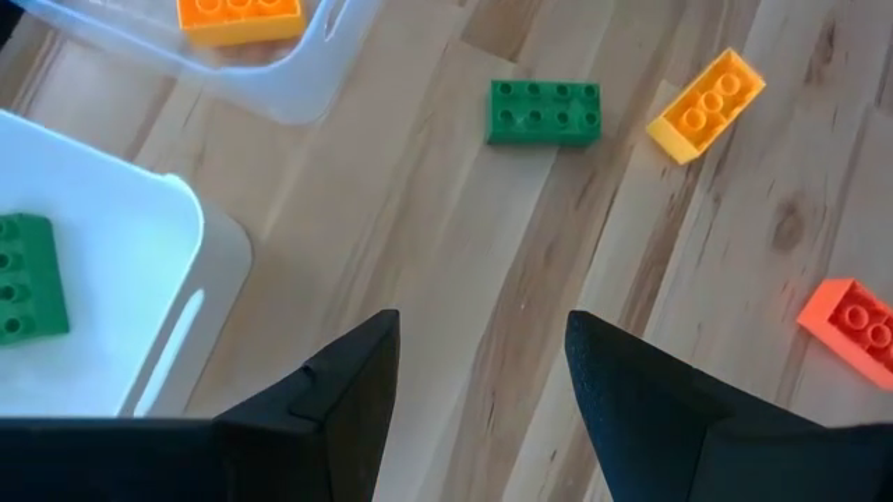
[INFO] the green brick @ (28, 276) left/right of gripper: left
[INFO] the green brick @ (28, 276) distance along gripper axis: 0.11 meters
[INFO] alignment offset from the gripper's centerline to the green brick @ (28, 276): left 0.22 meters / down 0.03 meters
